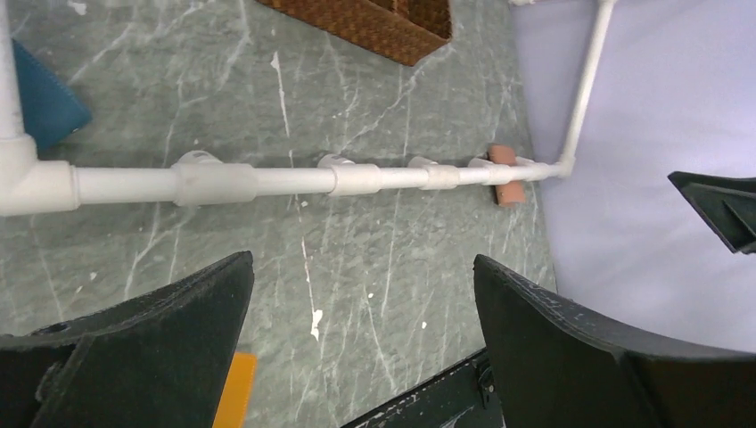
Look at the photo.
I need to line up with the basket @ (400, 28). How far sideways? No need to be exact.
32 millimeters right.
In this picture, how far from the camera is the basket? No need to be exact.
489 millimeters.
